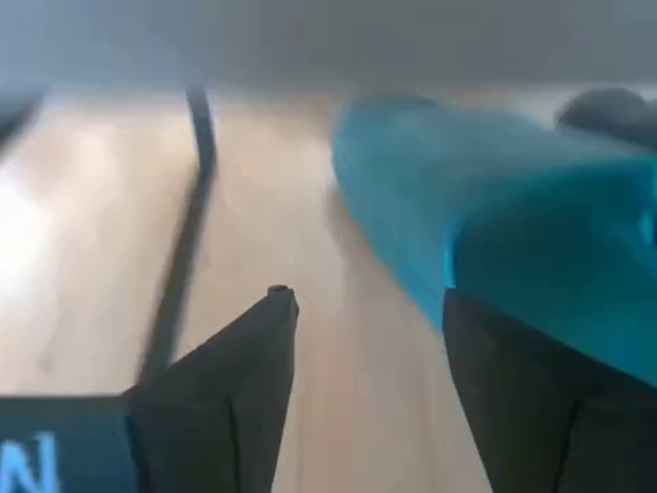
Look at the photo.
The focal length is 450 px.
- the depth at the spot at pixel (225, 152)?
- Roughly 30.2 cm from the viewpoint.
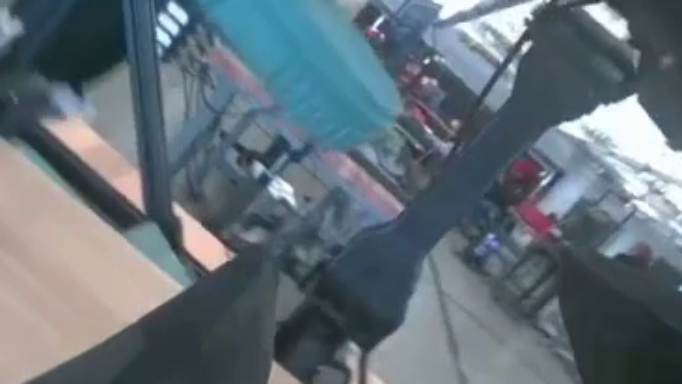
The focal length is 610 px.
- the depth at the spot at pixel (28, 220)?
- Roughly 50.8 cm from the viewpoint.
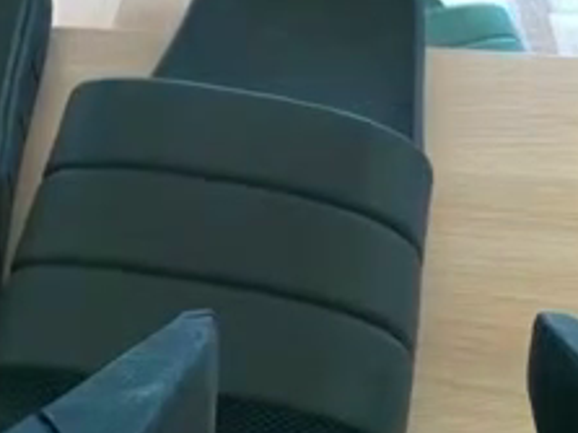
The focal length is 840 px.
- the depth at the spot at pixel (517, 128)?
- Roughly 27.7 cm from the viewpoint.
